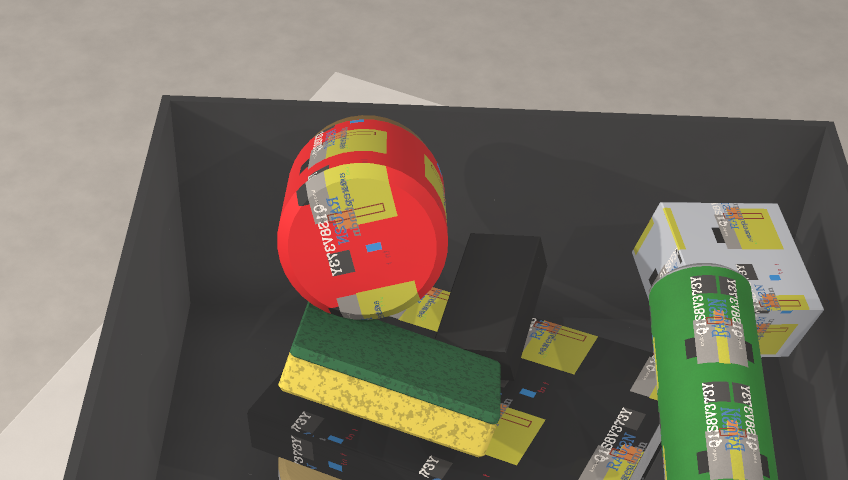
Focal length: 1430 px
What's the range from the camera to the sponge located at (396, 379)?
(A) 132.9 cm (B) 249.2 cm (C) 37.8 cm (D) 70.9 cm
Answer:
(D)
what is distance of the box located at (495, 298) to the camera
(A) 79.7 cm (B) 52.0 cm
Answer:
(A)
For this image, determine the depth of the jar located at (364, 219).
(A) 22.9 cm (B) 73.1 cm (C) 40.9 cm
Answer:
(B)
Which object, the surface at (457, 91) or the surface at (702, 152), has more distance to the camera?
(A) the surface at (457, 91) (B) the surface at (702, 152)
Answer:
(A)
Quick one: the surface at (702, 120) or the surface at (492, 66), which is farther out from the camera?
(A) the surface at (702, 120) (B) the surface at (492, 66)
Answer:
(B)
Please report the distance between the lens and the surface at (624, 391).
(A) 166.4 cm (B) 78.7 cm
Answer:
(B)
